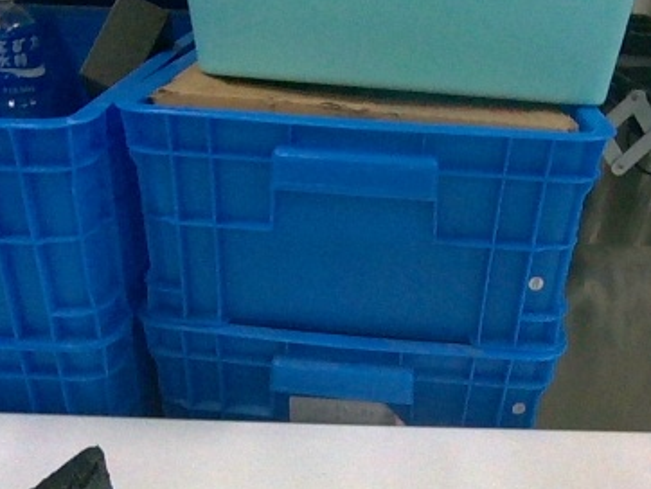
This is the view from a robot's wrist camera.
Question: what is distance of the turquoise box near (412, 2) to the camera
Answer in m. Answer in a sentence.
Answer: Seen from the camera, the turquoise box near (412, 2) lies at a depth of 0.502 m.

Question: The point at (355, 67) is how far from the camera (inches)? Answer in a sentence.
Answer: The distance between the lens and the point at (355, 67) is 20.8 in.

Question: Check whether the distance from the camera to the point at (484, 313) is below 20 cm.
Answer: no

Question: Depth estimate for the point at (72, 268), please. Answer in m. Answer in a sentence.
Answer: From where the picture was taken, the point at (72, 268) is about 0.478 m away.

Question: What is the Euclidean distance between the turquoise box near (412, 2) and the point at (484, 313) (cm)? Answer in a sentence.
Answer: distance from the turquoise box near (412, 2) to the point at (484, 313) is roughly 21.8 cm

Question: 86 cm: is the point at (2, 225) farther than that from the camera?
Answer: no

